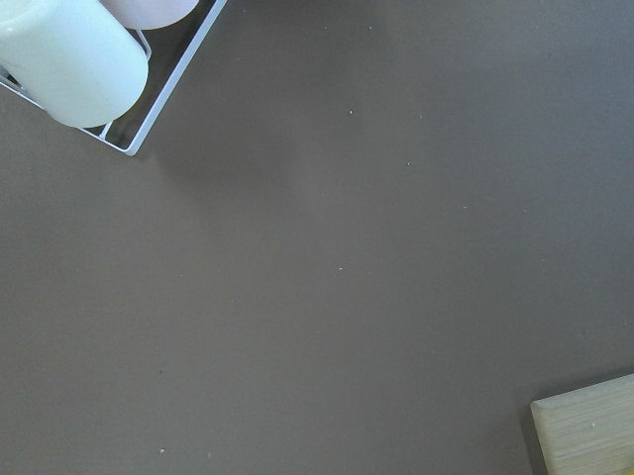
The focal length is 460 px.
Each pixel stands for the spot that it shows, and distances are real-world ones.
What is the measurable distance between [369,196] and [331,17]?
158 mm

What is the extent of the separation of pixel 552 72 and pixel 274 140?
0.807 ft

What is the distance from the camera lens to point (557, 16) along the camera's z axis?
40.0 centimetres

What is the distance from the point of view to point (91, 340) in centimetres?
37.3

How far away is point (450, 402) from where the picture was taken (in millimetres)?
377

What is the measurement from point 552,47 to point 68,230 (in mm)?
438

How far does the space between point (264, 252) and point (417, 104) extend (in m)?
0.18

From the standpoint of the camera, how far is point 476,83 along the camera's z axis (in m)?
0.40

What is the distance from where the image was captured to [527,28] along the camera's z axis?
399 mm

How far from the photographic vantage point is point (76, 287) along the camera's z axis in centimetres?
37.6

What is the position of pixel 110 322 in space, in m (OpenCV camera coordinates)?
(-0.168, 0.067, 0.375)

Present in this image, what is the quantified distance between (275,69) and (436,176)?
0.536 feet

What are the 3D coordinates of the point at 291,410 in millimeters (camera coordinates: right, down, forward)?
(-21, 138, 373)

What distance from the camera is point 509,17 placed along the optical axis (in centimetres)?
39.9

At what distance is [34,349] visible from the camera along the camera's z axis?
37.2 centimetres

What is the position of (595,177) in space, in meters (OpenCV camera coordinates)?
(0.237, -0.053, 0.392)

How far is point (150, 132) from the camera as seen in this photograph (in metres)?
0.39

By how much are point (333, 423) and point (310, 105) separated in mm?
264
